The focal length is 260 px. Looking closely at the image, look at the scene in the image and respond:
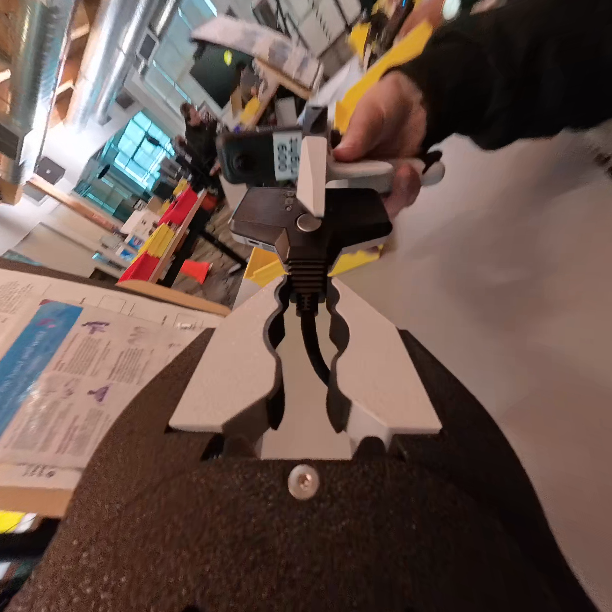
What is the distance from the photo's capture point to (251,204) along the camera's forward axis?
16.0cm

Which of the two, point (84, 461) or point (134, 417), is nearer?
point (134, 417)

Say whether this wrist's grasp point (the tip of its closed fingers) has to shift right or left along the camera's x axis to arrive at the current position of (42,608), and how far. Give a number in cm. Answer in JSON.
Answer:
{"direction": "left", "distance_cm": 4.0}

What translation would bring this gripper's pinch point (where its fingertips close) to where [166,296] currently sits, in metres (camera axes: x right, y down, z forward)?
(-0.261, -0.004, 0.330)

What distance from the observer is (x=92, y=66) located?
4676 millimetres

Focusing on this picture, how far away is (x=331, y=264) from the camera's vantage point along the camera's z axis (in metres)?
0.146

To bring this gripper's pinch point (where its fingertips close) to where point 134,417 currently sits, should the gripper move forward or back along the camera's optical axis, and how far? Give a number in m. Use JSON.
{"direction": "back", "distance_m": 0.087}

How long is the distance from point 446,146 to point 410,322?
15.23 inches

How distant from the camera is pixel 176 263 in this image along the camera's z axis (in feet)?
6.294

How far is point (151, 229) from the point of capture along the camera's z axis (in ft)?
7.400

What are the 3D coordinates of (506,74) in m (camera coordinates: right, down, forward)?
(0.168, -0.194, 0.215)

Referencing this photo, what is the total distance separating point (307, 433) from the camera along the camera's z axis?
384 millimetres

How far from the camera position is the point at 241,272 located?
2.786 metres

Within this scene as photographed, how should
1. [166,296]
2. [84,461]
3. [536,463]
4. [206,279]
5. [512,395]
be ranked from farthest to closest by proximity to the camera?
1. [206,279]
2. [166,296]
3. [84,461]
4. [512,395]
5. [536,463]

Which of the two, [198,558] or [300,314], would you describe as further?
[300,314]

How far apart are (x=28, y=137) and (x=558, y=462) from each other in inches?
242.52

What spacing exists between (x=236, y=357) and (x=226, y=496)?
41 millimetres

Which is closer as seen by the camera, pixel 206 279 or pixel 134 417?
pixel 134 417

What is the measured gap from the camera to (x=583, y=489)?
198 mm

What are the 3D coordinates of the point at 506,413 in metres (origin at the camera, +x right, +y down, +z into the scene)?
(0.194, 0.104, 0.249)

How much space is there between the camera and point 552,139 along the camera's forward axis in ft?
1.193

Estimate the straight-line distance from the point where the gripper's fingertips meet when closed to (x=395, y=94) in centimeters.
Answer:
17.1

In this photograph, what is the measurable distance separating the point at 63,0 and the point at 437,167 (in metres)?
4.590

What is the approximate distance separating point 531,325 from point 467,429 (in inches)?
11.29

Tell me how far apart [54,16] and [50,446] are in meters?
4.619

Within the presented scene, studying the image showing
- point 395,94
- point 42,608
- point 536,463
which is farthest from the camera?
point 536,463

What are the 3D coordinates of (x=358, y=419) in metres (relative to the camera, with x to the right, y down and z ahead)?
(0.014, 0.030, 0.068)
